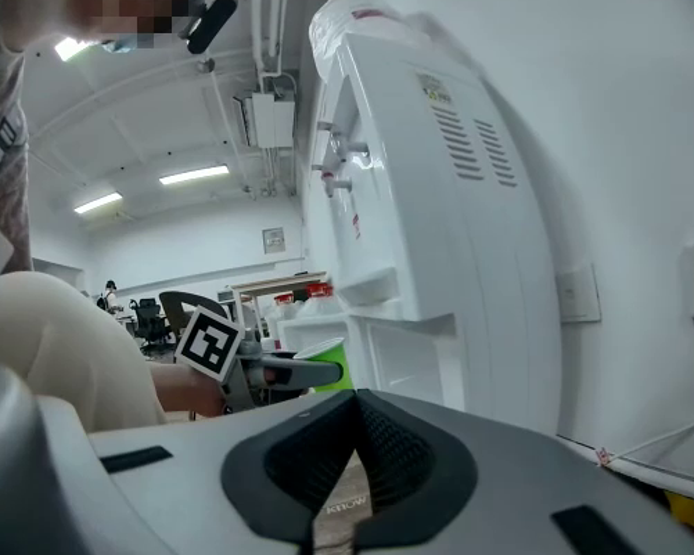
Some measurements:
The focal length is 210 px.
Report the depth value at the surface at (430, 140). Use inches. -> 8.5 inches
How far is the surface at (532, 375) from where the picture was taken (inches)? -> 8.3 inches
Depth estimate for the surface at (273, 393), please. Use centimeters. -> 23.2 centimeters
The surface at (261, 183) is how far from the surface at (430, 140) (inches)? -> 185.0 inches
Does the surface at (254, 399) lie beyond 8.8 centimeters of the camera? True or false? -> True
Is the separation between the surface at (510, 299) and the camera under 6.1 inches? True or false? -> False
